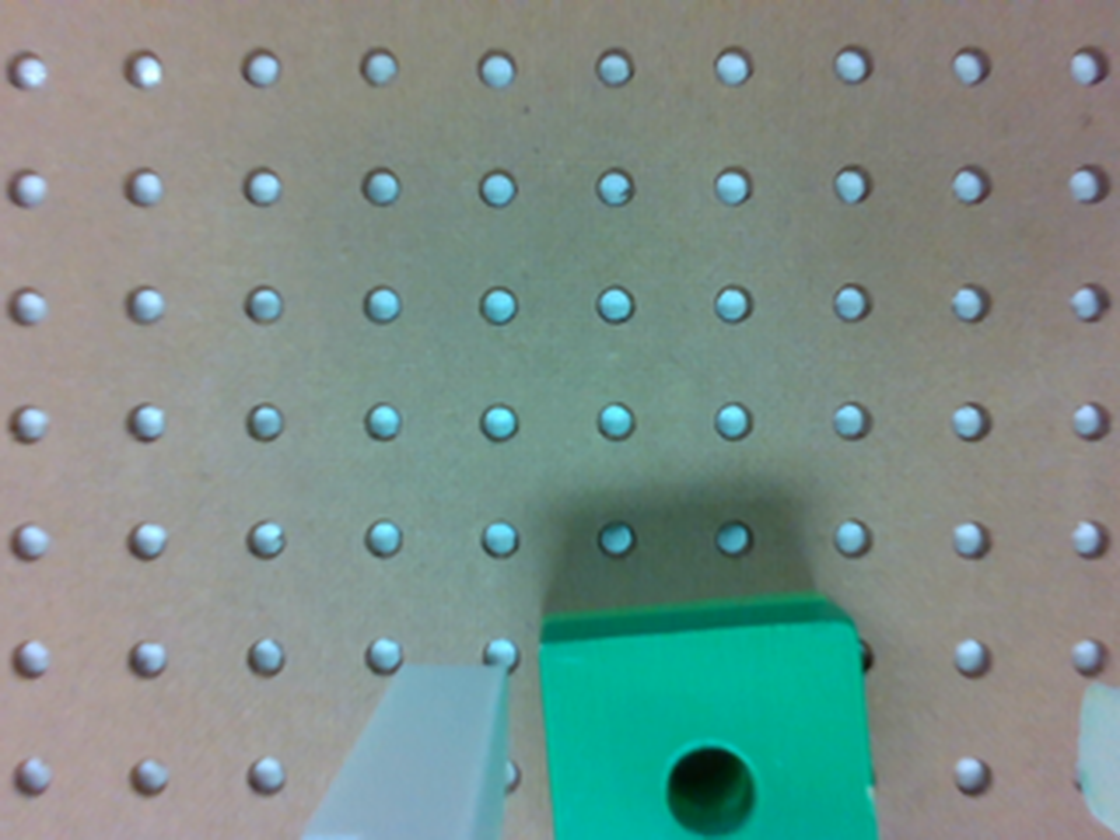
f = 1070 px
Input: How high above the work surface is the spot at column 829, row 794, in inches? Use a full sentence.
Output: Measured up from the work surface, the spot at column 829, row 794 is at 1.3 inches.
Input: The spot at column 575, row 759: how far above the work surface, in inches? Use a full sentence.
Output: The spot at column 575, row 759 is 1.3 inches above the work surface.
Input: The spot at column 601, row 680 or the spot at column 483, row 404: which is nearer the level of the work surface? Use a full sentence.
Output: Of the spot at column 601, row 680 and the spot at column 483, row 404, the spot at column 483, row 404 is lower.
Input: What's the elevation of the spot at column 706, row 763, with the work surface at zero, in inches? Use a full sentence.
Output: Relative to the work surface, the height of the spot at column 706, row 763 is 0.6 inches.
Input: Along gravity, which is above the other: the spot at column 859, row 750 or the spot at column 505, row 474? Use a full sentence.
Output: Of the spot at column 859, row 750 and the spot at column 505, row 474, the spot at column 859, row 750 is higher.
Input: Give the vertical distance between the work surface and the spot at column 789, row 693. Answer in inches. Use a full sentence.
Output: The spot at column 789, row 693 is 1.3 inches above the work surface.
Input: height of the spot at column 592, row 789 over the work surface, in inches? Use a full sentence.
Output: Measured up from the work surface, the spot at column 592, row 789 is at 1.3 inches.
